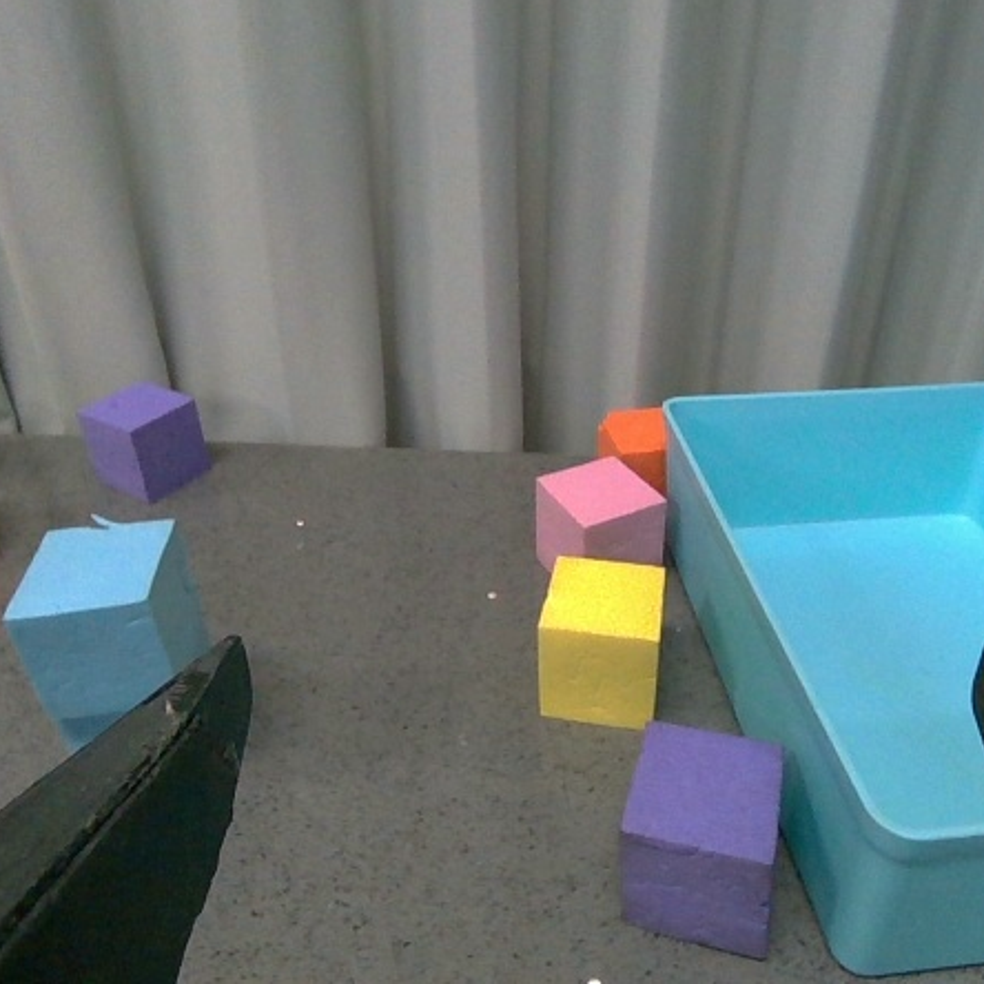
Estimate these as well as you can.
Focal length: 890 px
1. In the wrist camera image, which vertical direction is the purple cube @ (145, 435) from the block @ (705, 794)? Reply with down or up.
Up.
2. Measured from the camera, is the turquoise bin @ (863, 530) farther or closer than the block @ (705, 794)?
Farther.
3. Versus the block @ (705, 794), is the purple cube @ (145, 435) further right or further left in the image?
Left.
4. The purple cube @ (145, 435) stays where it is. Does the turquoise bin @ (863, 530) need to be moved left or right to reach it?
Left.
